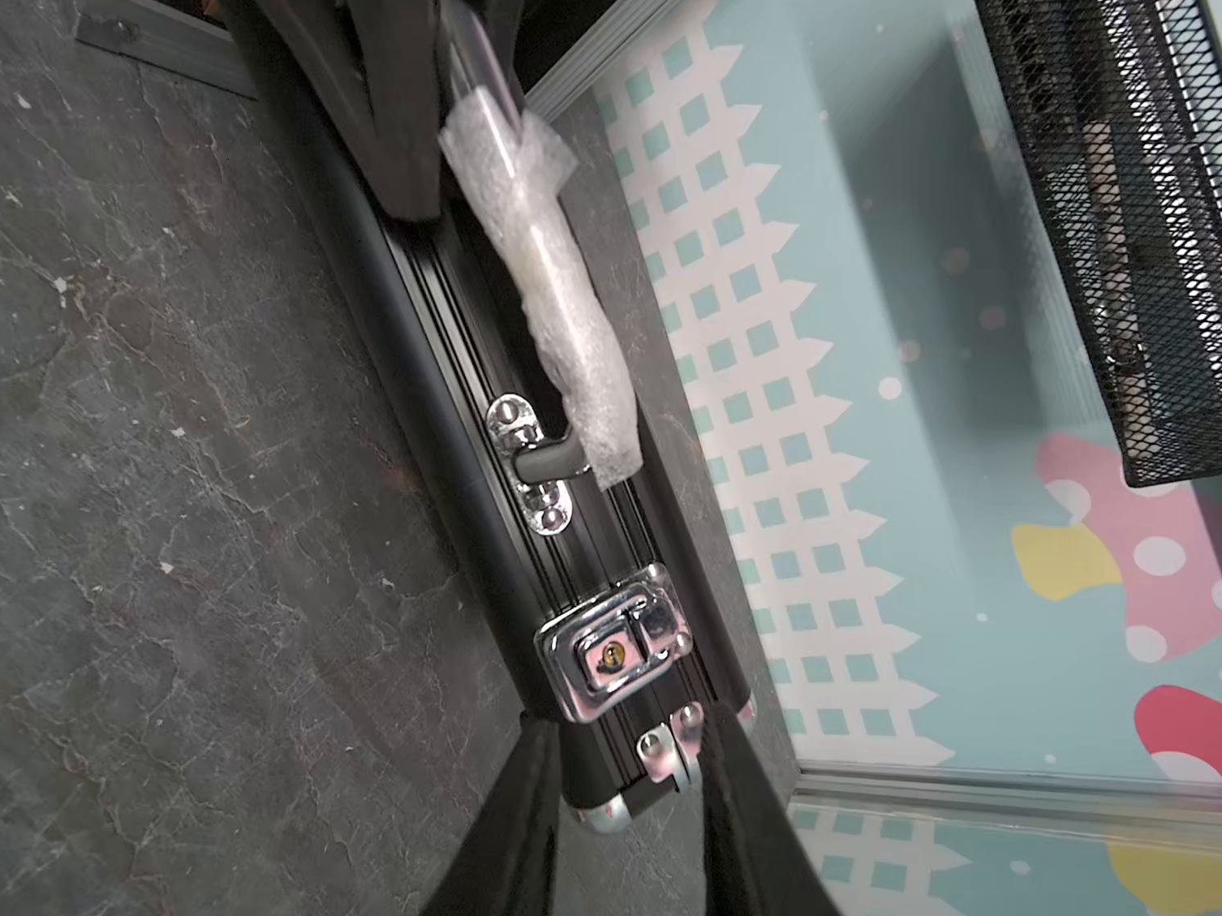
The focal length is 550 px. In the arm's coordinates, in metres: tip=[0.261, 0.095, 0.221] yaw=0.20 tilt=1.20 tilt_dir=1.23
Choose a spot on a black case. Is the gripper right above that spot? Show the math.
Black case: pixel (430, 294)
Going straight down, the gripper lands at: (180, 748)
Error right in the picture: about -0.029 m (measured in the arm's xy plane; from this camera angle, the point appears right of the landing spot)
Error up in the picture: about 0.101 m
Picture right, in the arm's axes = (cos(yaw), sin(yaw)) = (cos(0.20), sin(0.20)) = (0.980, 0.199)
Picture up, in the arm's axes = (-sin(yaw), cos(yaw)) = (-0.199, 0.980)
Move = error right * picture right + error up * picture up = -0.029 * (0.980, 0.199) + 0.101 * (-0.199, 0.980) = (-0.049, 0.093) m
New position = tip + move = (0.261, 0.095) + (-0.049, 0.093) = (0.212, 0.188) m
Length of the move = sqrt((-0.049)^2 + 0.093^2) = 0.105 m
Lined up (within 0.02 m)? 0.105 >= 0.02, so no
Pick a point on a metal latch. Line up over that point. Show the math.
Metal latch: pixel (619, 638)
Going straight down, the gripper lands at: (180, 748)
Error right in the picture: about 0.033 m
Error up in the picture: about 0.026 m
Picture right, in the arm's axes = (cos(yaw), sin(yaw)) = (cos(0.20), sin(0.20)) = (0.980, 0.199)
Picture up, in the arm's axes = (-sin(yaw), cos(yaw)) = (-0.199, 0.980)
Move = error right * picture right + error up * picture up = 0.033 * (0.980, 0.199) + 0.026 * (-0.199, 0.980) = (0.027, 0.032) m
New position = tip + move = (0.261, 0.095) + (0.027, 0.032) = (0.288, 0.127) m
Length of the move = sqrt(0.027^2 + 0.032^2) = 0.042 m
Lined up before moving (within 0.02 m)? 0.042 >= 0.02, so no
